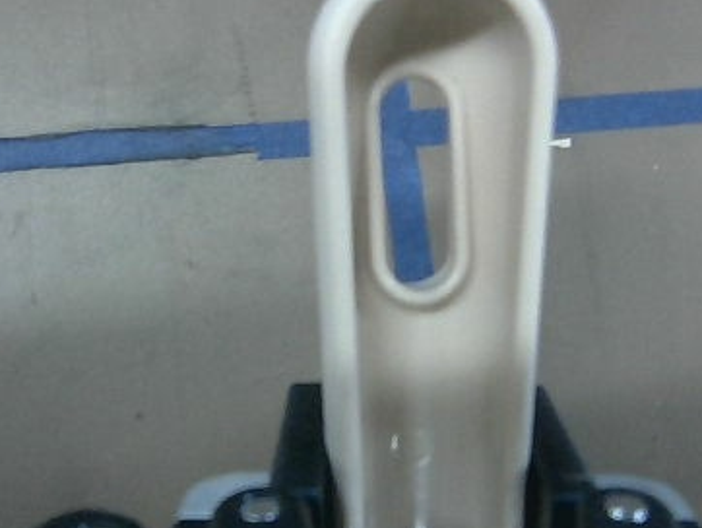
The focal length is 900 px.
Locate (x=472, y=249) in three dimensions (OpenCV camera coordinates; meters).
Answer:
(0.020, -0.002, 0.151)

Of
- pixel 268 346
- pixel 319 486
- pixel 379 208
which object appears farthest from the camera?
pixel 268 346

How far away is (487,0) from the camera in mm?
126

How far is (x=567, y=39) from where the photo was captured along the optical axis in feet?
0.835

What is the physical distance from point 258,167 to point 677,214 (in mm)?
119

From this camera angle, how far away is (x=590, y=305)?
0.249 m

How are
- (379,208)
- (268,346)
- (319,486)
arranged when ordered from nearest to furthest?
(319,486)
(379,208)
(268,346)

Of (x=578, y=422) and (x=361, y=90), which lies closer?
(x=361, y=90)

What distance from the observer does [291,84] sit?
0.809 ft

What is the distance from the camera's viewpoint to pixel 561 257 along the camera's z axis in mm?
249

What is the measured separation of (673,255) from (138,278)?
0.148 metres

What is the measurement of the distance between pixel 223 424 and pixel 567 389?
0.305 ft

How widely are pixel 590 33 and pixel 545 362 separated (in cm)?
9.5

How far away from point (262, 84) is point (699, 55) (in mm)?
126

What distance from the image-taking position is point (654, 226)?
253 mm

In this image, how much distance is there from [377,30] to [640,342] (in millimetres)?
151

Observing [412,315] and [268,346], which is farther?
[268,346]

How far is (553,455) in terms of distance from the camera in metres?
0.134

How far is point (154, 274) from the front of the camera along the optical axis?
0.783 feet

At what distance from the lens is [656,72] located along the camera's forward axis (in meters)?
0.256

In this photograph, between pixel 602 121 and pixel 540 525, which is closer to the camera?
pixel 540 525

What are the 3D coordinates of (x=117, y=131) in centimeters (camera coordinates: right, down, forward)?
(-6.3, -3.6, 24.1)

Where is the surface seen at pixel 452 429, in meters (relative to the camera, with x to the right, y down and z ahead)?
(0.017, 0.028, 0.155)
